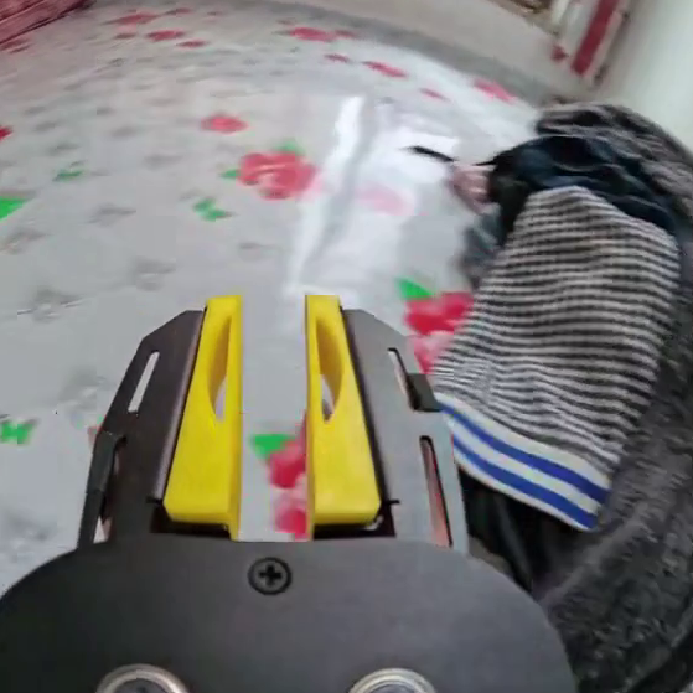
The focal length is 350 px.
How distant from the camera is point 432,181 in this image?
734 mm

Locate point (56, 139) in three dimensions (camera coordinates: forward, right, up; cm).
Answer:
(48.0, -59.6, 44.5)

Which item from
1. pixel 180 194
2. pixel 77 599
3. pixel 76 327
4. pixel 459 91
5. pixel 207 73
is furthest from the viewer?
pixel 459 91

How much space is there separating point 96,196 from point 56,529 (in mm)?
505

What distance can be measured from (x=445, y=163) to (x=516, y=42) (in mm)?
1931

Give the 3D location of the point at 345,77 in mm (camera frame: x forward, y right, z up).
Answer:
(964, 49, 882)

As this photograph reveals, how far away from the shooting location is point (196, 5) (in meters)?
1.242

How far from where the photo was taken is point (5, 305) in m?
0.309

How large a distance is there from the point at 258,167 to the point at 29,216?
0.424 meters

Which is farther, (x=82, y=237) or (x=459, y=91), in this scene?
(x=459, y=91)

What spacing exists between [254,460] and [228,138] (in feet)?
2.038

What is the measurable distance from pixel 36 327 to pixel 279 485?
0.354 m

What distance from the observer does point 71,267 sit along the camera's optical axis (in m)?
0.370

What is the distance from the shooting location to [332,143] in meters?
0.698

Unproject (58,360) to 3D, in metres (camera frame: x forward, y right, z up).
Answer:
(0.312, -0.328, -0.024)

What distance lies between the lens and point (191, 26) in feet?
3.392

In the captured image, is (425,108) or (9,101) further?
(425,108)

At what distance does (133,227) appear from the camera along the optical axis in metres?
0.431

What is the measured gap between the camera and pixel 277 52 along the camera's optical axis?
979mm

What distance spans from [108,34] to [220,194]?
1.396 meters

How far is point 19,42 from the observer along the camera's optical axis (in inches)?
29.47

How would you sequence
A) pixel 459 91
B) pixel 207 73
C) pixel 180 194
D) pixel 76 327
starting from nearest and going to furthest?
pixel 76 327 < pixel 180 194 < pixel 207 73 < pixel 459 91

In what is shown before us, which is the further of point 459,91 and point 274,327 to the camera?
point 459,91
